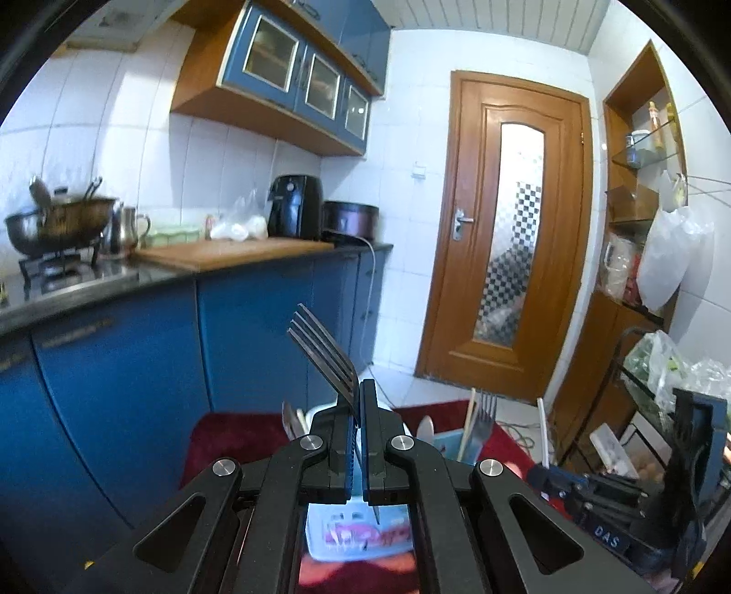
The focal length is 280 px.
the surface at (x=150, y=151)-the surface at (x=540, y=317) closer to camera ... surface at (x=150, y=151)
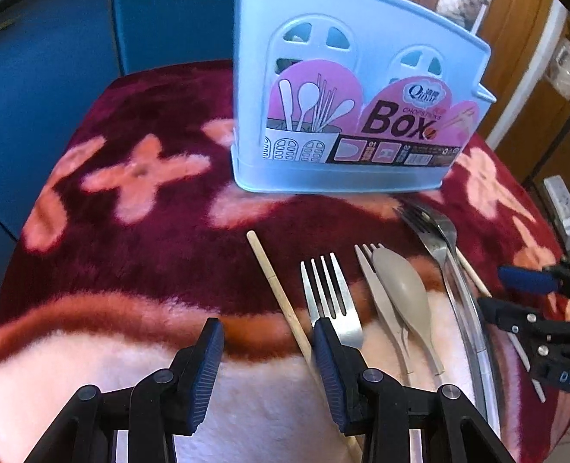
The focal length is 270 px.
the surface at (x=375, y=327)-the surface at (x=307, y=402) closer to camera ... surface at (x=307, y=402)
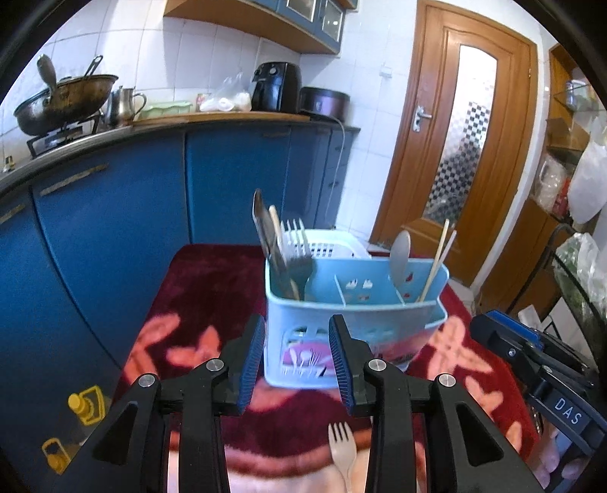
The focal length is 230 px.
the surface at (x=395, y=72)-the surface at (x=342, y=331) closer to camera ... surface at (x=342, y=331)
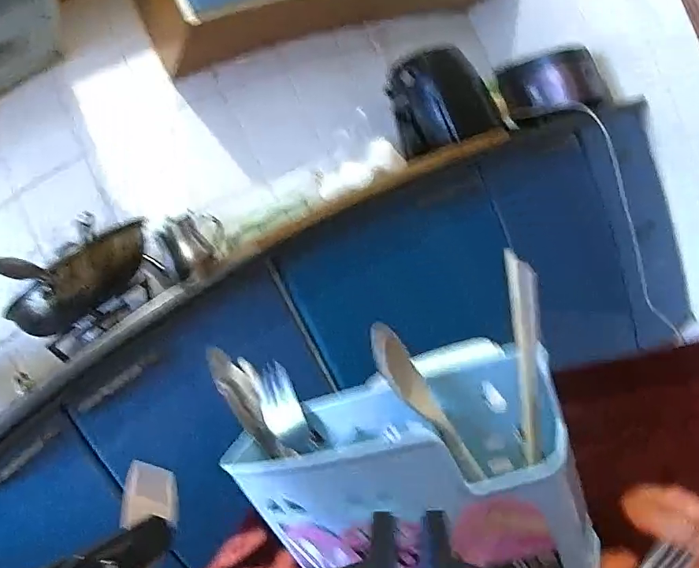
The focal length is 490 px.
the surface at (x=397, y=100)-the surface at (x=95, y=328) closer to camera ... surface at (x=95, y=328)
